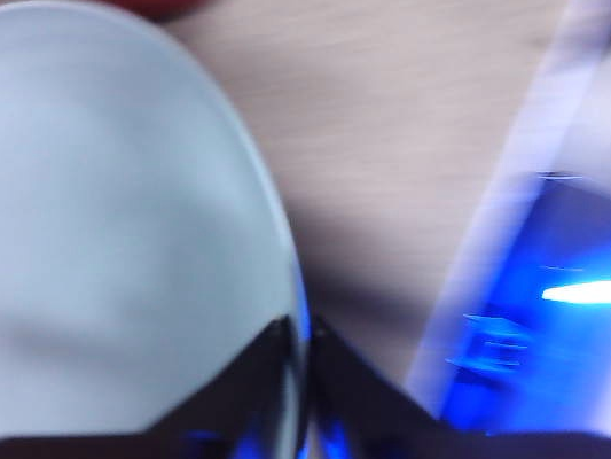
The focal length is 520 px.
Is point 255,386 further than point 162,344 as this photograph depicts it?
No

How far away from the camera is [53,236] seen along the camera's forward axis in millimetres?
172

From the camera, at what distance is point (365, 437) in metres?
0.077

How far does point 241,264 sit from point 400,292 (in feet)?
0.169

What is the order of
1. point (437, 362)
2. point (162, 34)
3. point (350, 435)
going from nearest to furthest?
point (350, 435) → point (437, 362) → point (162, 34)

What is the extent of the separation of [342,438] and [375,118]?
0.364ft

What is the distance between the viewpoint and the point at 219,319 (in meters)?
0.152

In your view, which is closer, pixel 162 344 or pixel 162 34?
pixel 162 344

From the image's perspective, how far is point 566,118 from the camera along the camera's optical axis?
0.159m

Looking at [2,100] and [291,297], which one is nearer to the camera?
[291,297]

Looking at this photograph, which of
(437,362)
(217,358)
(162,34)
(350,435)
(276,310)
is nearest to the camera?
(350,435)

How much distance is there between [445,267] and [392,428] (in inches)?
3.39

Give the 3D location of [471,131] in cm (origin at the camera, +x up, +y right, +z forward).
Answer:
(3.1, 5.2, 16.3)

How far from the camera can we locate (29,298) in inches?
6.79

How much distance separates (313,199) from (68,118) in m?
0.084

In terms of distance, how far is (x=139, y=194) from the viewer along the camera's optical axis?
165 millimetres

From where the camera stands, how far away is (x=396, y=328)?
0.163 metres

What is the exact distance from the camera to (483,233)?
0.527 ft

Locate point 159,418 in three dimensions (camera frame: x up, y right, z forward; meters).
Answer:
(-0.030, -0.023, 0.083)

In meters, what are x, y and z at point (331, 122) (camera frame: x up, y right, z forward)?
(0.035, 0.009, 0.172)

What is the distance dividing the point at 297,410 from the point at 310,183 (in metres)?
0.080

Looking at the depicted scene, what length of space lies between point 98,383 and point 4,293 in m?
0.046

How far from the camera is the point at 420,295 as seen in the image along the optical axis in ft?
0.535
